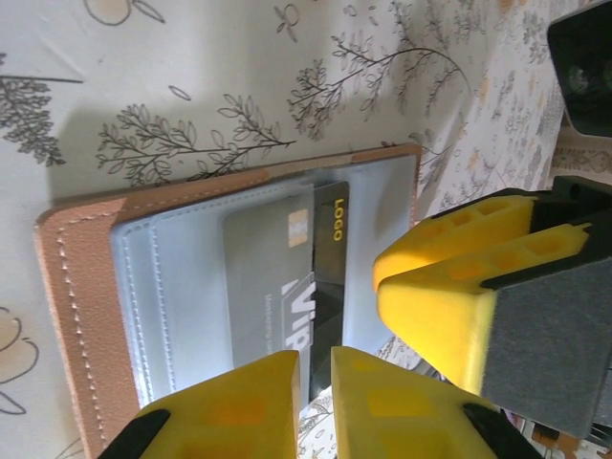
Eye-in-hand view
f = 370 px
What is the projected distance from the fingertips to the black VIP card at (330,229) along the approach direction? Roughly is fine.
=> about 2 in
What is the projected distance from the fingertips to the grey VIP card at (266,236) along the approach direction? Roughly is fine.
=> about 1 in
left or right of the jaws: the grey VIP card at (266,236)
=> left
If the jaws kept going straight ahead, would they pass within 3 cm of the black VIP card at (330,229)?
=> yes
